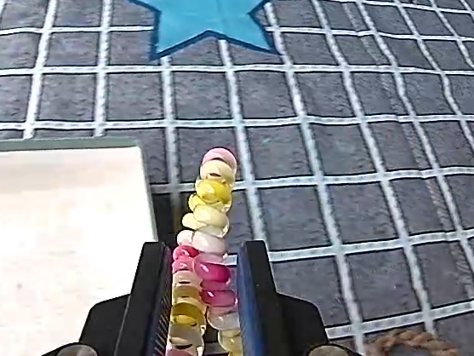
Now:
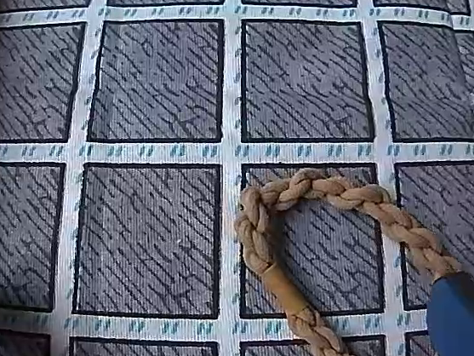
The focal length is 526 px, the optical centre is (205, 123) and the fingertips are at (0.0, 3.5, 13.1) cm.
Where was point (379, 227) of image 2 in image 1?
[432, 353]
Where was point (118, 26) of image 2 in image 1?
[279, 264]
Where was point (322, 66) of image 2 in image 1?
[390, 275]
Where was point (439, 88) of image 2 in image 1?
[447, 276]
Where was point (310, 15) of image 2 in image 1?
[377, 247]
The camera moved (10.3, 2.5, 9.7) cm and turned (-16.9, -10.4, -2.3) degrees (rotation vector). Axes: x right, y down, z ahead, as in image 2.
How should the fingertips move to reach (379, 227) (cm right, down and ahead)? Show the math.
In image 1: (432, 353)
Lens distortion: too large to triangulate
Estimated depth ≈ 12.2 cm
Right of the camera ≈ 4.2 cm
Down from the camera ≈ 2.6 cm
Offset = (right, down, depth) - fingertips = (4.2, 2.6, 12.2) - (0.0, 3.5, 13.1) = (4.2, -0.9, -0.9) cm
Would the fingertips close on that exact spot? maybe
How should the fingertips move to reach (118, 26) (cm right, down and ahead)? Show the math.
In image 1: (279, 264)
Lens distortion: small
Without the rotation = (279, 264) rotated by (16.9, 10.4, 2.3) degrees = (373, 113)
Disparity in x = 373 - 118 = 255 px
Pixels from centre = 373 - 205 = 168 px
Depth = (focal length * move right - pixels from centre * move ahead) / disparity = (526 * 10.3 - 168 * 9.7) / 255 = (5417.8 - 1629.6) / 255 = 3788.2 / 255 = 14.9 cm
Right of the camera = (x - centre x) * depth / focal length = (118 - 205) * 14.9 / 526 = -2.5 cm
Down from the camera = (y - centre y) * depth / focal length = (26 - 123) * 14.9 / 526 = -2.7 cm
Offset = (right, down, depth) - fingertips = (-2.5, -2.7, 14.9) - (0.0, 3.5, 13.1) = (-2.5, -6.2, 1.8) cm
Would the fingertips close on that exact spot? no
